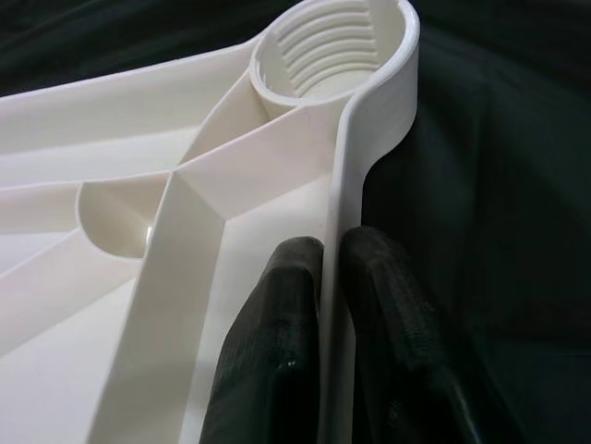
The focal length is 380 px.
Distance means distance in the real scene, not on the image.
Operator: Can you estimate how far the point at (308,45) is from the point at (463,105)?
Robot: 7.1 centimetres
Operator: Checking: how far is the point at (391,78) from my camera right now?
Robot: 11.7 centimetres
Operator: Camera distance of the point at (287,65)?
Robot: 16.4 centimetres
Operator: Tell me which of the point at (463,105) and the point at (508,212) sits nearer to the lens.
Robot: the point at (508,212)
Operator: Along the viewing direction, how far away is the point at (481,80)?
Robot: 16.5 centimetres
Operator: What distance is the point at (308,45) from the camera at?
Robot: 16.0 centimetres
